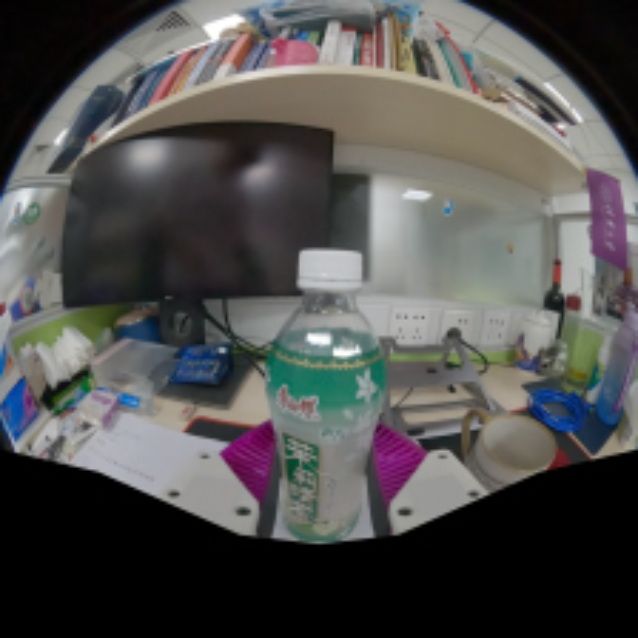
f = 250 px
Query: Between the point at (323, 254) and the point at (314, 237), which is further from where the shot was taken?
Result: point at (314, 237)
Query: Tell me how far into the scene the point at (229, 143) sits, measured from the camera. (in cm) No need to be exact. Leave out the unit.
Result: 32
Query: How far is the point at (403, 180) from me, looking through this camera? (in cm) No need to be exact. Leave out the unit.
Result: 45
